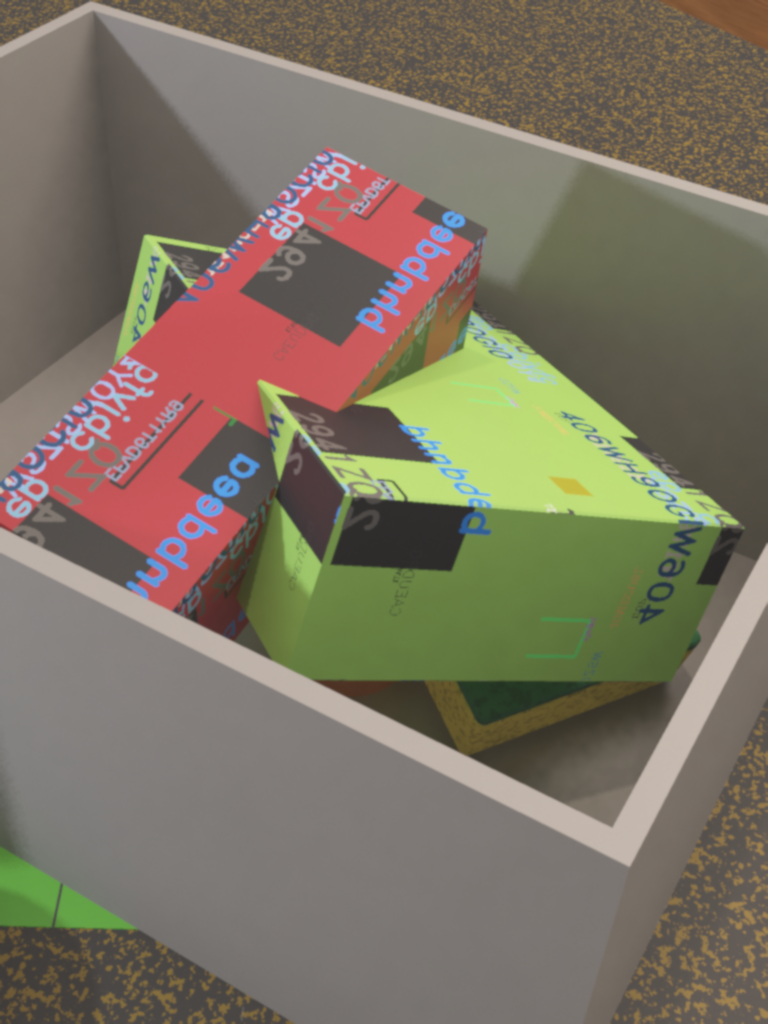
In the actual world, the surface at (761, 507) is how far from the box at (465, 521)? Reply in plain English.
I get 24.6 cm.

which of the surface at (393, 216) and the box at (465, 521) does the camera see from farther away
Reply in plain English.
My answer is the surface at (393, 216).

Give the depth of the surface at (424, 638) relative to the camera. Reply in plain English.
I'd estimate 40.7 cm.

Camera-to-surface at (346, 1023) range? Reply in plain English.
It's 42.2 cm away.

